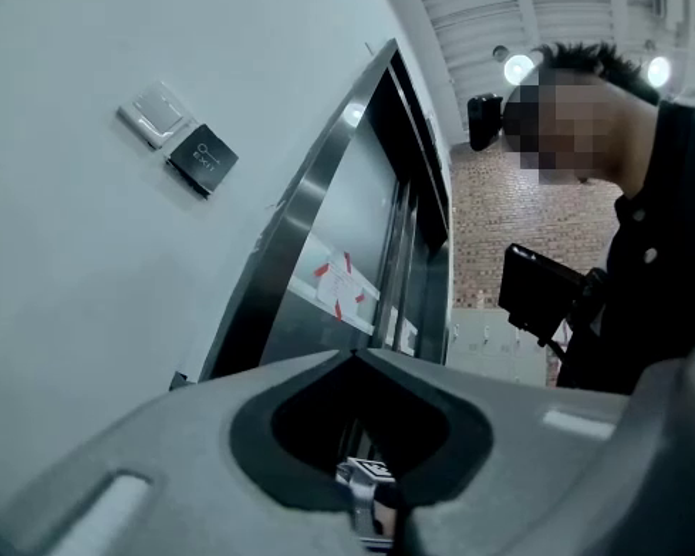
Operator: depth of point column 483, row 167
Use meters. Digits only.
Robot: 3.16
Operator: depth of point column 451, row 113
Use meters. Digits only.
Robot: 3.31
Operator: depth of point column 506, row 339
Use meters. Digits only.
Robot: 1.66
